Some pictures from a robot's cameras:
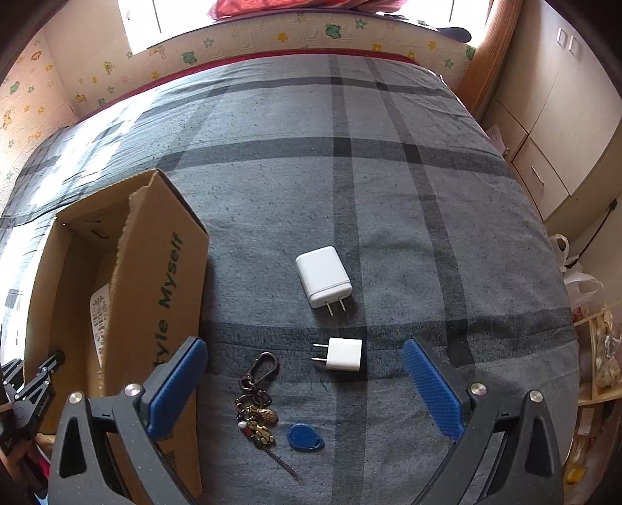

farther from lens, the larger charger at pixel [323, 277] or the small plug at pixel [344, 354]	the larger charger
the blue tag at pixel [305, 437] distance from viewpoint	6.9 inches
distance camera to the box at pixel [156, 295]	6.0 inches
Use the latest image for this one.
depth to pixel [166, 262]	6.6 inches
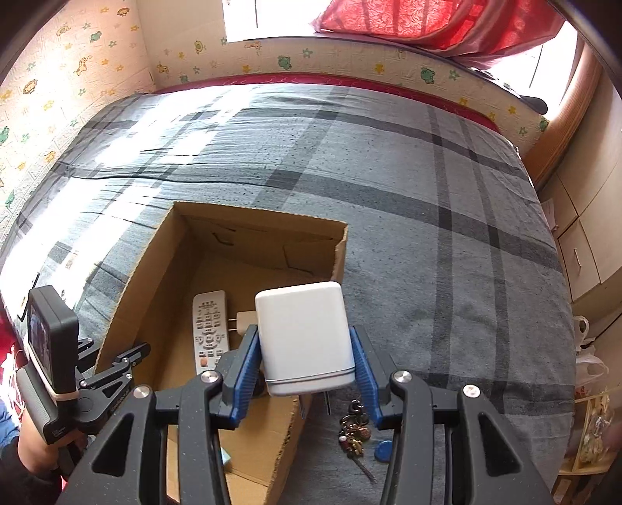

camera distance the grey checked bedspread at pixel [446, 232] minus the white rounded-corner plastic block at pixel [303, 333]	10.2 inches
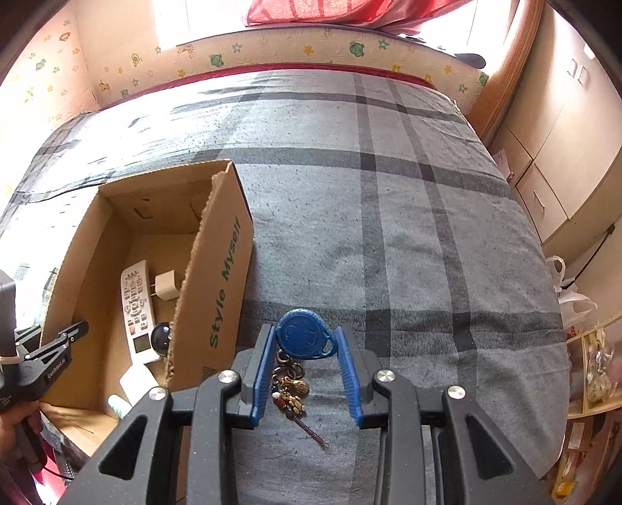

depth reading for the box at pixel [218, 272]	7.6 inches
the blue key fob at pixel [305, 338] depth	4.6 inches
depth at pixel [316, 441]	7.5 inches
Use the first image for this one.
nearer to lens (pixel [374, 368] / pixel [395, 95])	pixel [374, 368]
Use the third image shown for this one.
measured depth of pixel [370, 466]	6.8 inches
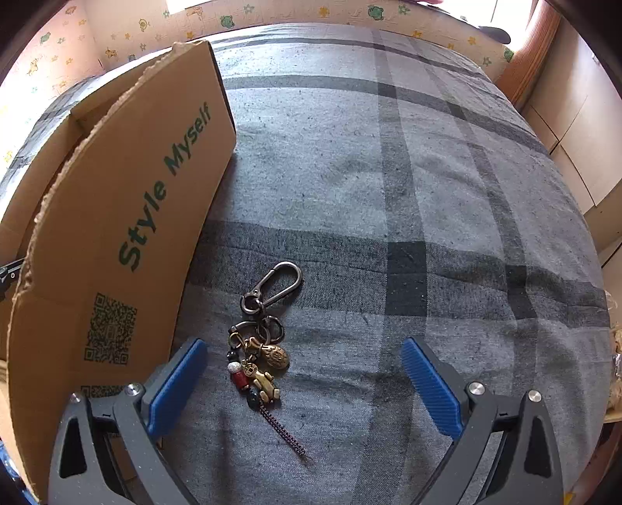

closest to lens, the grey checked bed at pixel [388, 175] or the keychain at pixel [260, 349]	the keychain
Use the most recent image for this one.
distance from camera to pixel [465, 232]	6.5 inches
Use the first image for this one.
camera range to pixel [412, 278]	9.3 inches
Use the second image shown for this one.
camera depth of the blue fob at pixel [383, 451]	8.1 inches
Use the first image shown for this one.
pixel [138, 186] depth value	6.5 inches
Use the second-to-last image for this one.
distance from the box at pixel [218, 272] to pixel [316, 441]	7.4 inches
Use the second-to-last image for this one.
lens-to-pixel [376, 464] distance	6.8 inches
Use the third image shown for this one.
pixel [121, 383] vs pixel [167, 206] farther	pixel [167, 206]
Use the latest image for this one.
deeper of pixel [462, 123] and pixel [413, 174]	pixel [462, 123]
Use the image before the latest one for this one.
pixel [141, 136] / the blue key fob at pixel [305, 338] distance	28.7 inches
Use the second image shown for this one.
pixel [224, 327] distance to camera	10.7 inches
